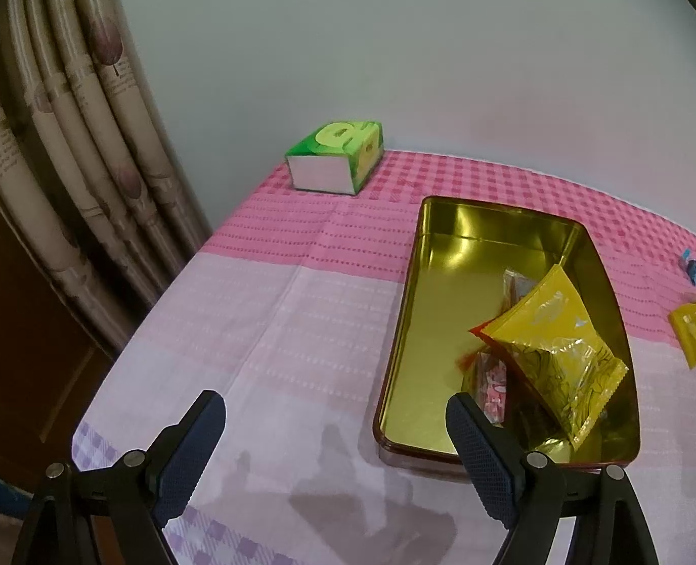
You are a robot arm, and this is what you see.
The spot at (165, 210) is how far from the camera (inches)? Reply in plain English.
The spot at (165, 210) appears at a camera distance of 27.4 in.
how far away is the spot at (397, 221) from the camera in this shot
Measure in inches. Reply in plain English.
From where the picture was taken, the spot at (397, 221) is about 13.8 in away.
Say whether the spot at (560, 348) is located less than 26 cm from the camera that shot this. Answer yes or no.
Yes.
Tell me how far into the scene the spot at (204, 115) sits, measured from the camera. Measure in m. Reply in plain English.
From the viewpoint of this photo, the spot at (204, 115) is 0.553 m away.
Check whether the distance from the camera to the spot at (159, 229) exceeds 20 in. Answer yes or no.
Yes.
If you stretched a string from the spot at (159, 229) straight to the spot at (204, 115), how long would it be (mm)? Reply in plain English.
A string stretched from the spot at (159, 229) to the spot at (204, 115) would measure 311 mm.
